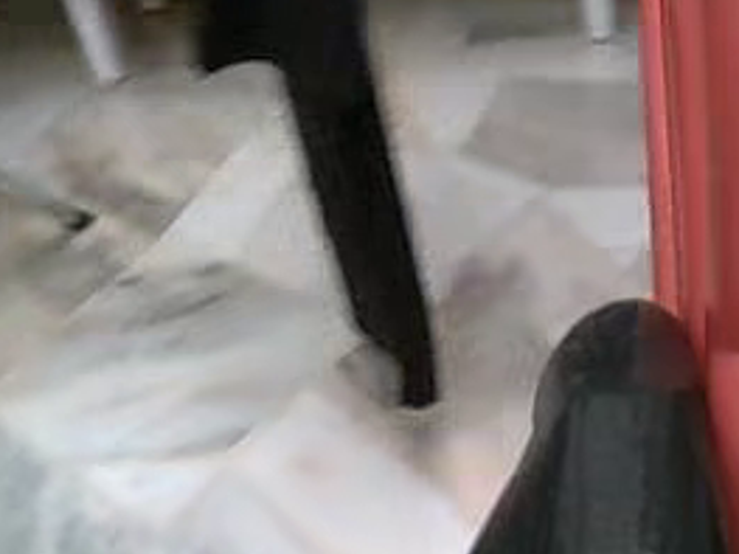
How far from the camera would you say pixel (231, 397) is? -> Close to 114.6 centimeters.
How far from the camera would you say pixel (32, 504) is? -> Close to 108.7 centimeters.
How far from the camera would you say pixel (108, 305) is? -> Close to 131.5 centimeters.
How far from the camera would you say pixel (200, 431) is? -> Close to 111.8 centimeters.
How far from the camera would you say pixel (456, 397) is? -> Close to 107.6 centimeters.
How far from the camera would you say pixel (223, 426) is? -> Close to 111.5 centimeters.
